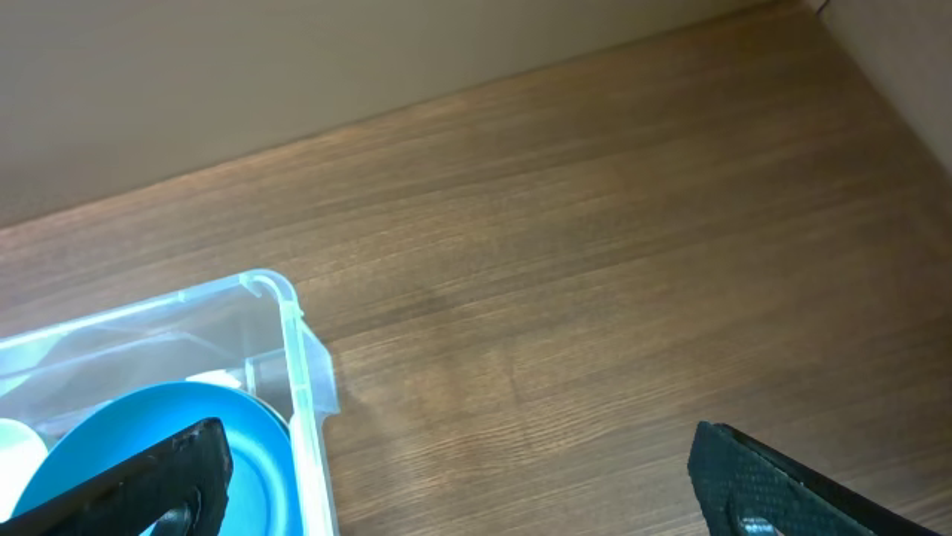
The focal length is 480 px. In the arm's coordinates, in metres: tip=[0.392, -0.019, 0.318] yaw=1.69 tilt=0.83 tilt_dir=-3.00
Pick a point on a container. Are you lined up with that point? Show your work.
Container: at (219, 334)
Where the gripper would land if lowered vertically: (479, 462)
Gap right in the picture ≈ -0.201 m
Gap up in the picture ≈ 0.089 m
Picture right, in the arm's axes = (cos(yaw), sin(yaw)) = (cos(1.69), sin(1.69)) = (-0.119, 0.993)
Picture up, in the arm's axes = (-sin(yaw), cos(yaw)) = (-0.993, -0.119)
Move = gap right × picture right + gap up × picture up = -0.201 × (-0.119, 0.993) + 0.089 × (-0.993, -0.119) = (-0.064, -0.210) m
New position = tip + move = (0.392, -0.019) + (-0.064, -0.210) = (0.328, -0.229) m
Length of the move = √((-0.064)² + (-0.210)²) = 0.220 m
Lined up (within 0.02 m)? 0.220 ≥ 0.02, so no
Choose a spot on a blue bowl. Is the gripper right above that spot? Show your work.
Blue bowl: at (156, 410)
Where the gripper would land if lowered vertically: (479, 462)
Gap right in the picture ≈ -0.249 m
Gap up in the picture ≈ 0.034 m
Picture right, in the arm's axes = (cos(yaw), sin(yaw)) = (cos(1.69), sin(1.69)) = (-0.119, 0.993)
Picture up, in the arm's axes = (-sin(yaw), cos(yaw)) = (-0.993, -0.119)
Move = gap right × picture right + gap up × picture up = -0.249 × (-0.119, 0.993) + 0.034 × (-0.993, -0.119) = (-0.004, -0.251) m
New position = tip + move = (0.392, -0.019) + (-0.004, -0.251) = (0.388, -0.270) m
Length of the move = √((-0.004)² + (-0.251)²) = 0.251 m
Lined up (within 0.02 m)? 0.251 ≥ 0.02, so no
